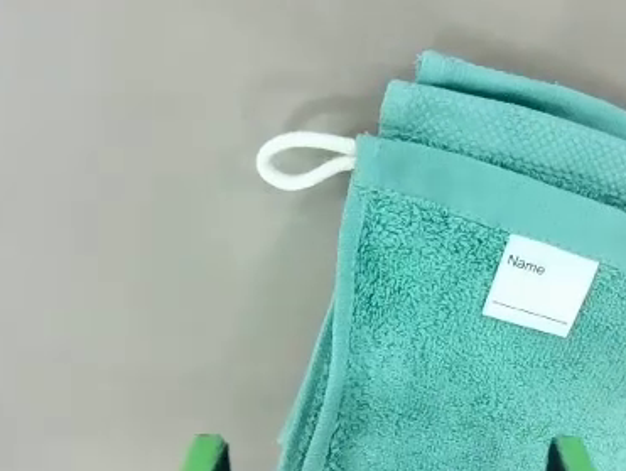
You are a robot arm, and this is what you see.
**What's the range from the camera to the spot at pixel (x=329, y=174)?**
approx. 205 millimeters

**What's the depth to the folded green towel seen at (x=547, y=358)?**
approx. 190 millimeters

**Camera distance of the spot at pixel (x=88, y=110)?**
approx. 218 millimeters

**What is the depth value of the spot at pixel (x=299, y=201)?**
approx. 215 millimeters

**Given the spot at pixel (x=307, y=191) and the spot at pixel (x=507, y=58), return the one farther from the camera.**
the spot at pixel (x=307, y=191)

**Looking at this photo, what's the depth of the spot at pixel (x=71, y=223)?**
approx. 237 millimeters

